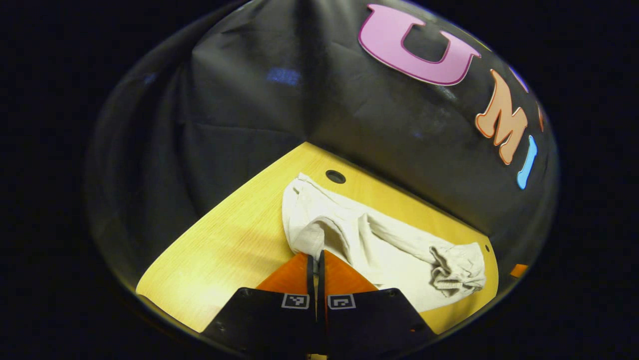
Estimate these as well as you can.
Operator: What's the camera's distance to the spot at (323, 270) in cm?
Robot: 10.1 centimetres.
Operator: Find out if the spot at (333, 275) is farther than 16 centimetres from the camera
(Y/N)
Robot: N.
Operator: Which is at a greater distance from the camera, the spot at (250, 120) or the spot at (418, 189)?
Robot: The spot at (418, 189).
Operator: Give me the range from the camera to the spot at (374, 149). (Unit: cm)
Robot: 40.5 centimetres.
Operator: Guess how far the spot at (322, 134) is from the lens. (Unit: cm)
Robot: 42.7 centimetres.
Operator: If you stretched a string from the spot at (418, 189) straight to the spot at (374, 149), how long would it be in cm?
Robot: 20.6 centimetres.
Operator: I want to know how far the spot at (203, 188) is from the camera. (Unit: cm)
Robot: 41.9 centimetres.
